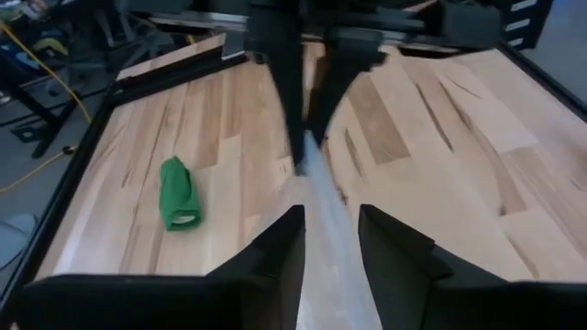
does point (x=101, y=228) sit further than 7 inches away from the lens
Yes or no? yes
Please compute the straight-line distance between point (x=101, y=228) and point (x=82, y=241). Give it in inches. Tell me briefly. 1.3 inches
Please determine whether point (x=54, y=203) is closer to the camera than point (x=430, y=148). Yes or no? no
